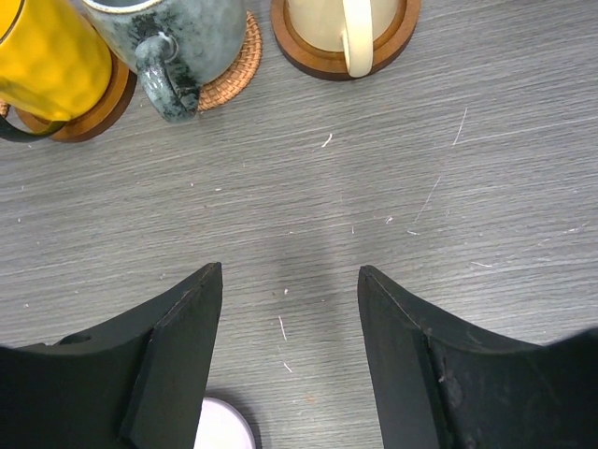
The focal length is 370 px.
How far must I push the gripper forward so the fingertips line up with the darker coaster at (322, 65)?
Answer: 17.9 cm.
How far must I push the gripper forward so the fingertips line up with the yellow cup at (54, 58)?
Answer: 15.6 cm.
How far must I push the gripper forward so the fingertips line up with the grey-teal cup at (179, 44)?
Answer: 14.1 cm.
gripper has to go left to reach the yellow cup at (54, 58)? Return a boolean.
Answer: True
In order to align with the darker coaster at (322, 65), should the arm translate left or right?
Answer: Right.
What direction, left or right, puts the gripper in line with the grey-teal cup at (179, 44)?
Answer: Left.
